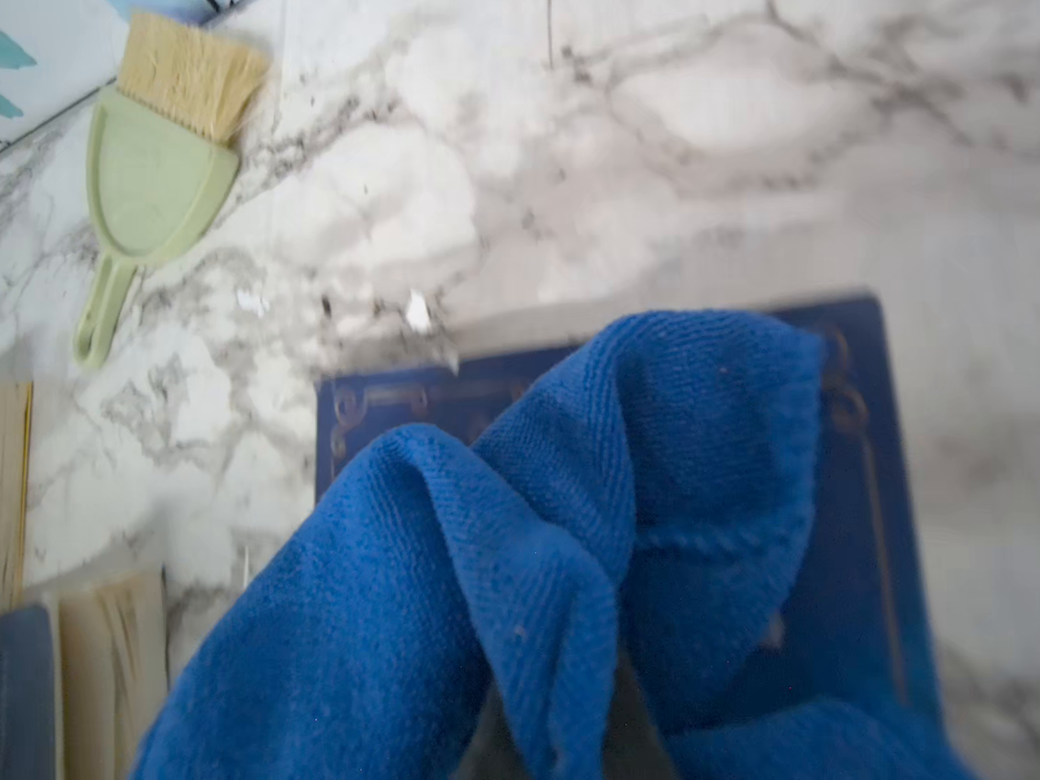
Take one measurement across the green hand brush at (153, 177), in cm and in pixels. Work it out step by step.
Real size ≈ 15.2 cm
Edge pixels: (90, 367), (202, 31)
Size in pixels = √((202 − 90)² + (367 − 31)²) = 354 px
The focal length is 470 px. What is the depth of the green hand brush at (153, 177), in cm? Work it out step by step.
Depth = focal length × real size / size in pixels = 470 × 15.2 / 354 = 20.2 cm
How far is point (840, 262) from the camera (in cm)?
9.9
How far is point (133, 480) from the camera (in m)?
0.202
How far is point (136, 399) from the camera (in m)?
0.209
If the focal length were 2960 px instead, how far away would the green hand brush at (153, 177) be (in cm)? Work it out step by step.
Depth = focal length × real size / size in pixels = 2960 × 15.2 / 354 = 127.1 cm
